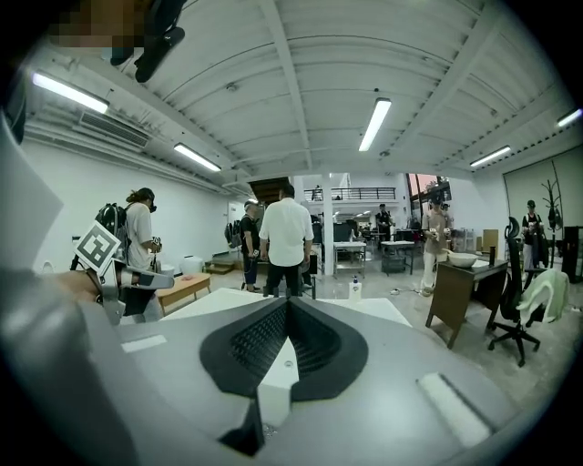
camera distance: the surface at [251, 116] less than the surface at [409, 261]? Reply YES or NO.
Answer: YES
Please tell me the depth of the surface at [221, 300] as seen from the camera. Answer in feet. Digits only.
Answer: 3.4
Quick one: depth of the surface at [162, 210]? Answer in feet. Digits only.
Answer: 8.2
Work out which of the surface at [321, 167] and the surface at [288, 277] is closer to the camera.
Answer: surface at [288, 277]
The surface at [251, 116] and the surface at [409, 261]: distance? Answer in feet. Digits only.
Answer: 15.0
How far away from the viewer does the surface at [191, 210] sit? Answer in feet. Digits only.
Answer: 10.9
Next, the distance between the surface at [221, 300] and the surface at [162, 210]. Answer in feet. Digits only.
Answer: 9.8
